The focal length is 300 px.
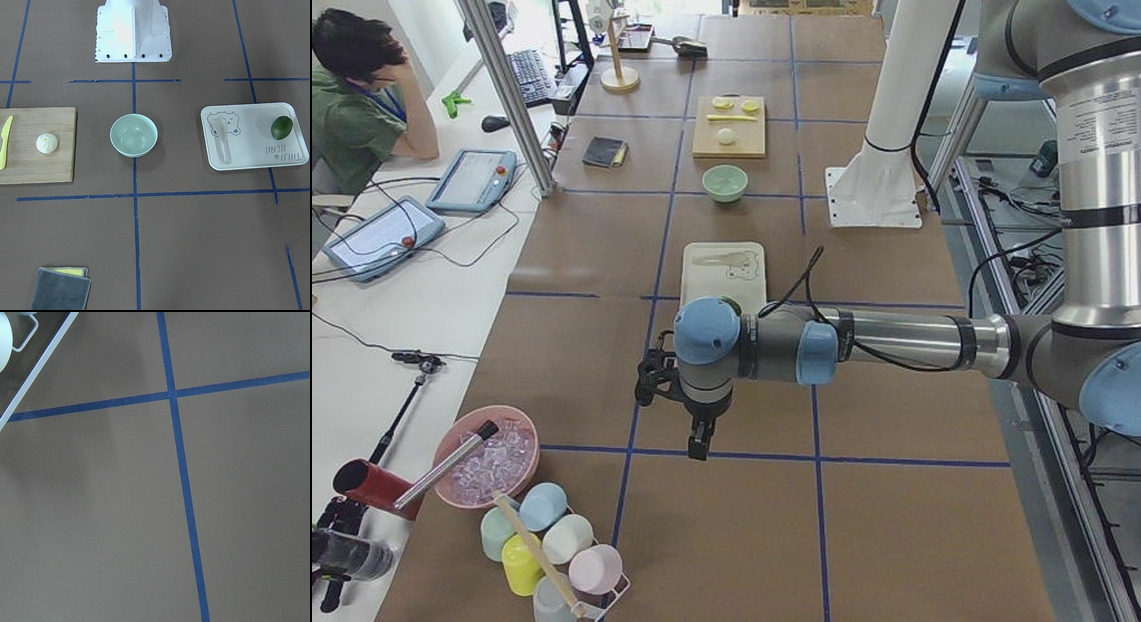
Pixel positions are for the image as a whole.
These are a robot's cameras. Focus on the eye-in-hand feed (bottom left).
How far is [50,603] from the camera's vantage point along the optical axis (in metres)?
0.37

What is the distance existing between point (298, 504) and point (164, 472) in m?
0.17

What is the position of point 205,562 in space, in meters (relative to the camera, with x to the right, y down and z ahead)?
(0.062, 0.119, 0.372)

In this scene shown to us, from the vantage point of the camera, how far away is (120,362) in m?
0.38

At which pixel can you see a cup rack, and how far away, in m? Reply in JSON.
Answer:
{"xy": [21, 392], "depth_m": 0.378}

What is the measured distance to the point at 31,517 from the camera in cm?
37.7

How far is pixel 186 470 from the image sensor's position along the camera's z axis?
37.5cm

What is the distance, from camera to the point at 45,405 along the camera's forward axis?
1.248ft

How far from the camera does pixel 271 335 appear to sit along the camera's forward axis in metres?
0.38

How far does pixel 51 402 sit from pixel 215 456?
21.5 cm

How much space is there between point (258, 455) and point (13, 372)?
12.72 inches

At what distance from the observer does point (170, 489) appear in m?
0.38

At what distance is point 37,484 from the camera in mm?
378

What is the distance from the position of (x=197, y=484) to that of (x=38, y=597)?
9.51 inches

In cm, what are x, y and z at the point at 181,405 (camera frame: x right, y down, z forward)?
(3.4, -7.7, 37.8)
